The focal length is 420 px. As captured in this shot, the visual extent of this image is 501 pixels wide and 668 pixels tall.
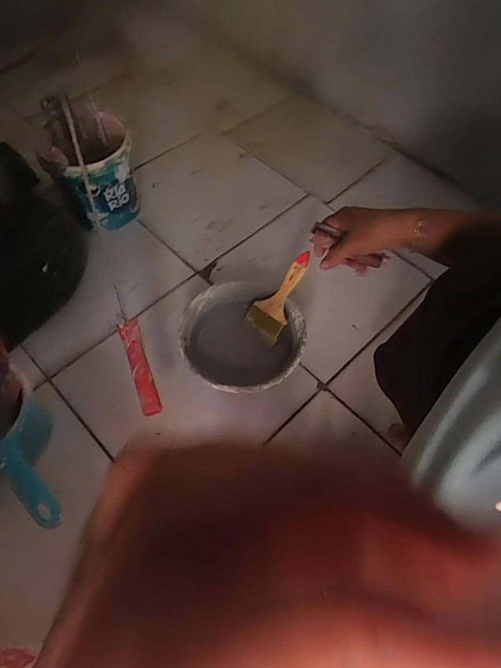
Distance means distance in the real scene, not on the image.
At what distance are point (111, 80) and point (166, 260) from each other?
0.94 meters

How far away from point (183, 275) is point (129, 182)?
20.0 centimetres

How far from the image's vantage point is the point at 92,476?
0.62 metres

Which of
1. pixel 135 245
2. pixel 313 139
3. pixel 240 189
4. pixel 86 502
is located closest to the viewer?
pixel 86 502

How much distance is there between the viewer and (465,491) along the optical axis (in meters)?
0.27

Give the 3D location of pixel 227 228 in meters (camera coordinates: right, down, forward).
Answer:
(-0.047, -0.216, 0.865)

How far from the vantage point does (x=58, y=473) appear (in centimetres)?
62.3

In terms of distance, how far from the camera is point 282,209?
0.90m

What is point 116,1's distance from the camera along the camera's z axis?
110.6 centimetres

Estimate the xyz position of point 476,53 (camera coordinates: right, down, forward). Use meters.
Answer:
(0.461, -0.570, 0.859)

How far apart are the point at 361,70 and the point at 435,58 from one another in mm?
183

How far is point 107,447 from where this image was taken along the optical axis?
64.5cm

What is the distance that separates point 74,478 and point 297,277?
0.46 metres

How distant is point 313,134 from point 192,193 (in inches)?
15.71

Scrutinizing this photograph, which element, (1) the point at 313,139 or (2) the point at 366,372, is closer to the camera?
(2) the point at 366,372

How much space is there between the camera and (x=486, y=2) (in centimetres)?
67.7

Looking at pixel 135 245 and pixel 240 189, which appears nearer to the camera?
pixel 135 245

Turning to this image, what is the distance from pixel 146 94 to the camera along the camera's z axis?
138.4cm

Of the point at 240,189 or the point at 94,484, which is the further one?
the point at 240,189

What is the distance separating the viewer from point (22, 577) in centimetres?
59.5

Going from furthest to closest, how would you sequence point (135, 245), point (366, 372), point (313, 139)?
point (313, 139) → point (135, 245) → point (366, 372)

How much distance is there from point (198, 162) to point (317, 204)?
28.2cm

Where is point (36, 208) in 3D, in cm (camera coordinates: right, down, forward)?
(-33.6, -19.7, 66.4)
